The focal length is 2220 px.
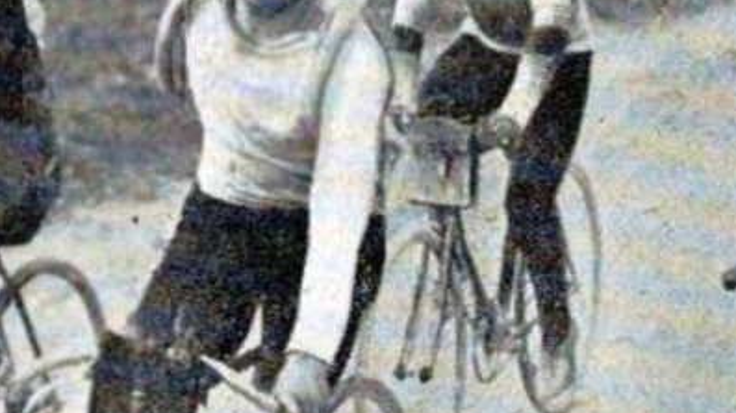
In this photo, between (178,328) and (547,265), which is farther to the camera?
(547,265)

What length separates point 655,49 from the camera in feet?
14.5

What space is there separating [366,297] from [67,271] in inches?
26.9

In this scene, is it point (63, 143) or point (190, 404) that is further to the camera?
point (63, 143)

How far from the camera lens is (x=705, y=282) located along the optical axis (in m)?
4.39

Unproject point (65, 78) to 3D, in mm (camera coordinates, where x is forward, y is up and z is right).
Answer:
(4795, 275, -648)

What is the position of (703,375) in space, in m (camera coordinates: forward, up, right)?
(4.33, -0.33, 0.66)

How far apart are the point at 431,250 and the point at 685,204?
522 millimetres

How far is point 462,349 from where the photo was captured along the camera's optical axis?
4.51 meters

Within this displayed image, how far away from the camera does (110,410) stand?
343 centimetres

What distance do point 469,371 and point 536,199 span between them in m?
0.38

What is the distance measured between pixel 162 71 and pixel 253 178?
34cm

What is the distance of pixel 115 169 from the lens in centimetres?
459

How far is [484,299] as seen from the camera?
460 cm

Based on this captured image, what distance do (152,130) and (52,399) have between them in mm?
816

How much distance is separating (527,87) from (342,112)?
2.49ft

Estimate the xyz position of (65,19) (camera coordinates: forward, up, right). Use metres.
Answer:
(4.63, 0.39, -0.63)

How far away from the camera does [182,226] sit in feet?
13.0

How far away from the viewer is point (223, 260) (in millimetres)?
3880

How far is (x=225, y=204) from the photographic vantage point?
389 cm
